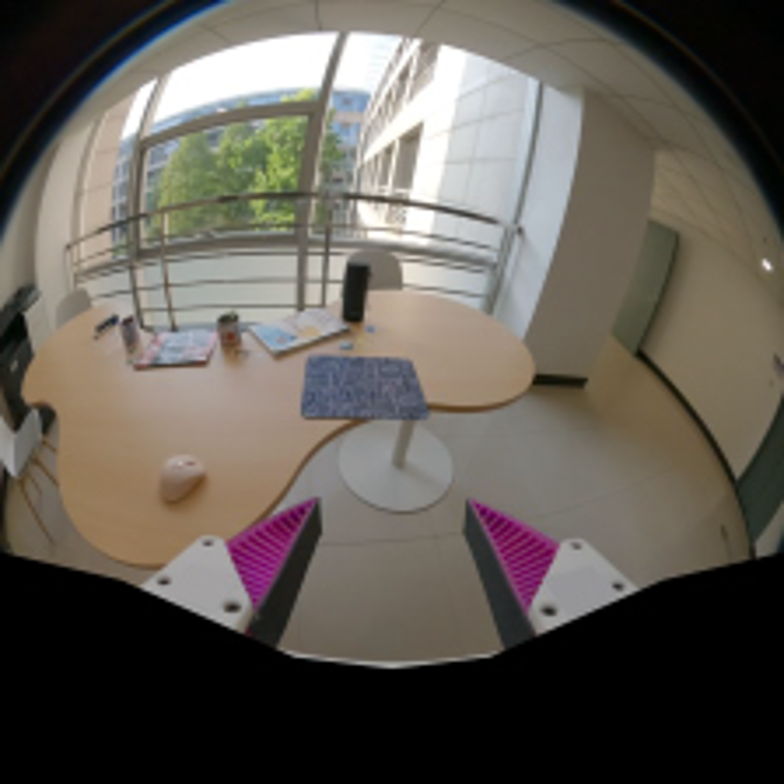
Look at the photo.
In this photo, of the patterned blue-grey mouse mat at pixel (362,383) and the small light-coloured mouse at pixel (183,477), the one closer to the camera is the small light-coloured mouse.
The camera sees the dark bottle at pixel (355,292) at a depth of 99 cm.
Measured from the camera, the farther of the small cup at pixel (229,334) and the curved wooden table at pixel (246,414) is the small cup.
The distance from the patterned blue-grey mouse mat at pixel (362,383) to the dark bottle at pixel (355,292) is 37 cm.
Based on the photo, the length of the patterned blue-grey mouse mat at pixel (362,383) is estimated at 30 cm.
